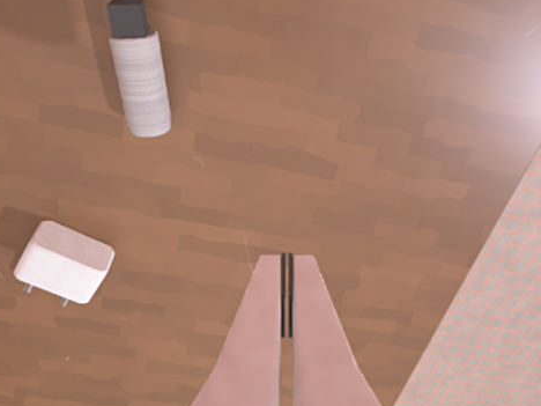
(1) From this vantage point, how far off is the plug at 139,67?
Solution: 20 cm
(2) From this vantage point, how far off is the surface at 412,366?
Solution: 34 cm
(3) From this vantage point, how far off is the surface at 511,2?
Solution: 20 cm
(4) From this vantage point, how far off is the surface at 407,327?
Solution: 31 cm
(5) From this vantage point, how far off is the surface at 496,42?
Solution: 21 cm
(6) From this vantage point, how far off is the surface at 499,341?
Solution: 154 cm
